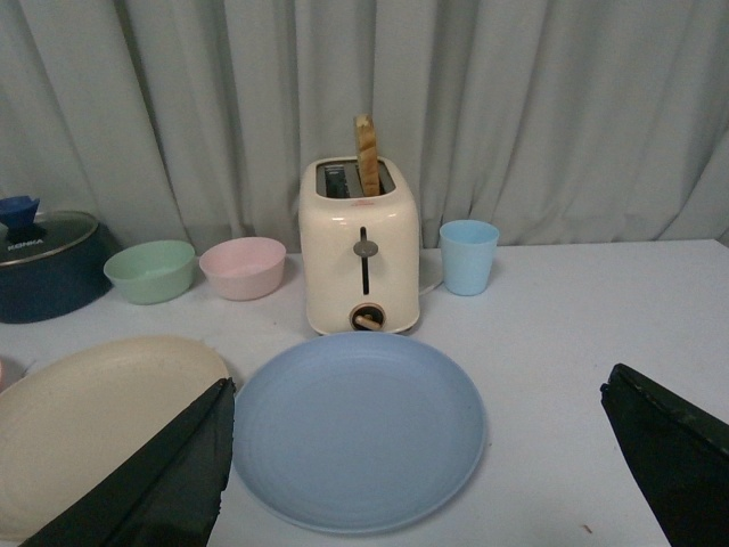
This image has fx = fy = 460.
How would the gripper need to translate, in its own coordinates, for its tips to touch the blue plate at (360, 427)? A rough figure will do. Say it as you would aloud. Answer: One centimetre left; twenty-six centimetres down; twenty-two centimetres forward.
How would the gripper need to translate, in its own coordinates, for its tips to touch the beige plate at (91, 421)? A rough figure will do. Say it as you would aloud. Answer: Twenty-seven centimetres left; twenty-seven centimetres down; twenty-three centimetres forward.
